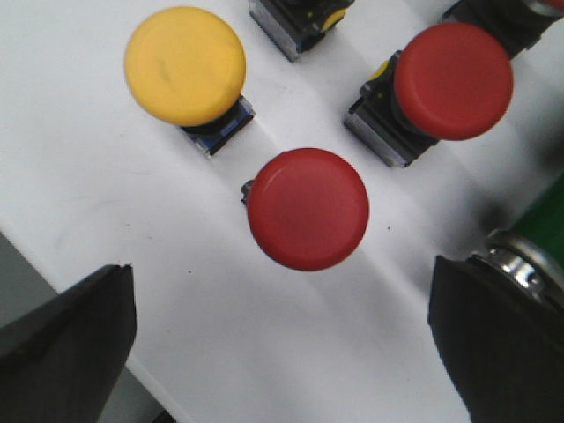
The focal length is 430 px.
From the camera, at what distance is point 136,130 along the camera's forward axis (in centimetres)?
20.5

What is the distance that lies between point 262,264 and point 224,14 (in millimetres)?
122

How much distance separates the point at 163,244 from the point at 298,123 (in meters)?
0.086

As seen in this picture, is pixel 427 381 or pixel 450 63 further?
pixel 427 381

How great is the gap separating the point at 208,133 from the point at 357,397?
0.139 metres

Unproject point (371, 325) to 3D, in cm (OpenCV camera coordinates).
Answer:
(4.2, 6.3, 20.8)

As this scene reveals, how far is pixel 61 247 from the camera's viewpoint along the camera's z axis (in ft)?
0.654

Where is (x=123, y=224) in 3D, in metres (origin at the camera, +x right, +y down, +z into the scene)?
(-0.074, 0.014, 0.202)

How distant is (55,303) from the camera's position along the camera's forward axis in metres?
0.090

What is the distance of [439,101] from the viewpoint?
0.139 meters

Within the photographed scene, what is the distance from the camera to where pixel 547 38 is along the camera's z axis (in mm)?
223

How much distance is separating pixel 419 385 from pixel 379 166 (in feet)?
0.347

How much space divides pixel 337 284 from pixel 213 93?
0.374 feet

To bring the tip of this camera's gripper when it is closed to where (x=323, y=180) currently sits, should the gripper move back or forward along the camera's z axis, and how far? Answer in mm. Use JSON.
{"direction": "forward", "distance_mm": 18}

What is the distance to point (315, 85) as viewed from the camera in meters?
0.213

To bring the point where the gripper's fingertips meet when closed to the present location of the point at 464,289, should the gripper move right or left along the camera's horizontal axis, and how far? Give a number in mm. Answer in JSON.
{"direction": "right", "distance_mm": 42}

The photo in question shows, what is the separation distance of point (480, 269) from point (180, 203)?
130 millimetres

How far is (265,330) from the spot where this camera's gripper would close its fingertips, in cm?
9.3

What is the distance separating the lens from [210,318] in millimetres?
202

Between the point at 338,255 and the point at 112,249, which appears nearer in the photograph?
the point at 338,255

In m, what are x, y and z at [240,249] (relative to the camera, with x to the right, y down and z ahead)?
(-0.020, 0.027, 0.205)

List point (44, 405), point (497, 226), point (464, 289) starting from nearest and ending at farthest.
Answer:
1. point (44, 405)
2. point (464, 289)
3. point (497, 226)

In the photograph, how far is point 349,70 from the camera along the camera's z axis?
214 mm

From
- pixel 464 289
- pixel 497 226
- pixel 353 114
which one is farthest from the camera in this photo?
pixel 497 226

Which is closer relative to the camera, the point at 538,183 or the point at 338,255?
the point at 338,255

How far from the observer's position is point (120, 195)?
7.98 inches

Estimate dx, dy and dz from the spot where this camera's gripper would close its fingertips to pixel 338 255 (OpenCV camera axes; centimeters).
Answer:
(1.8, -1.4, 1.7)
